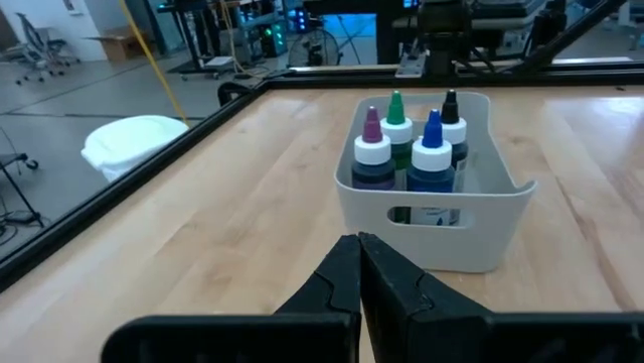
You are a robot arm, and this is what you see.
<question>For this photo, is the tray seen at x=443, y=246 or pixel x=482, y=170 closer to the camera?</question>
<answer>the tray seen at x=443, y=246</answer>
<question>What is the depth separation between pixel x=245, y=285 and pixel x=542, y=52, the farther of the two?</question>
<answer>29.4 cm</answer>
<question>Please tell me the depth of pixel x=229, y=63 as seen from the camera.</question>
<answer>436.8 cm</answer>
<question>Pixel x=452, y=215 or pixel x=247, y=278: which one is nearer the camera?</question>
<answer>pixel x=452, y=215</answer>
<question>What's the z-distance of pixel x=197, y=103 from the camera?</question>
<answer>339.6 cm</answer>
